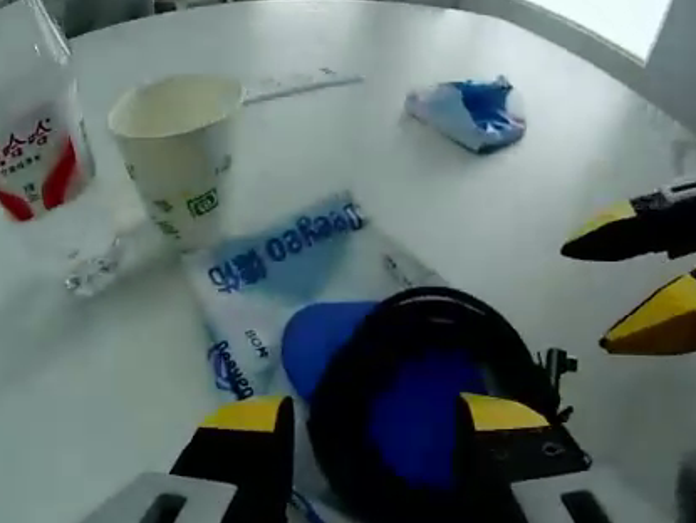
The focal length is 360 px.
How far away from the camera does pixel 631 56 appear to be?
48.04 inches

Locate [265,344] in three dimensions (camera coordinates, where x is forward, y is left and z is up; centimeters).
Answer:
(17.2, 4.1, -4.2)

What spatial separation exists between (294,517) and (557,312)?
186 mm

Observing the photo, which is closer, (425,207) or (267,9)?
(425,207)

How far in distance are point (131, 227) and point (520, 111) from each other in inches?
16.74

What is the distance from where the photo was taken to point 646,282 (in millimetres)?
213

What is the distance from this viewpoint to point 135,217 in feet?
0.705

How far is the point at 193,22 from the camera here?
1.715 ft

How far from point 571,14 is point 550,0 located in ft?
0.496

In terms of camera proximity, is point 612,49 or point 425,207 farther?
point 612,49

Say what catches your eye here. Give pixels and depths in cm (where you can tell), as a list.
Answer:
- thin white strip (297, 86): 34.7 cm
- clear water bottle (24, 108)
- white table (591, 91)
- crumpled blue packet (470, 116): 29.8 cm
- paper cup (180, 150): 14.2 cm

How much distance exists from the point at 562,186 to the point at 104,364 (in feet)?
1.223

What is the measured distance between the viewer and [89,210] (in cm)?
21.5

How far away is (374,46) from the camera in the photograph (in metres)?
0.462

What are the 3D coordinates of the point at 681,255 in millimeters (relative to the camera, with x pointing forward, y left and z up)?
(132, -183, -2)

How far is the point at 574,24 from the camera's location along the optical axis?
138.0 cm

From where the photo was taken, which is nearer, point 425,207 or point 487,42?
point 425,207

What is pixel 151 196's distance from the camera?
0.162m
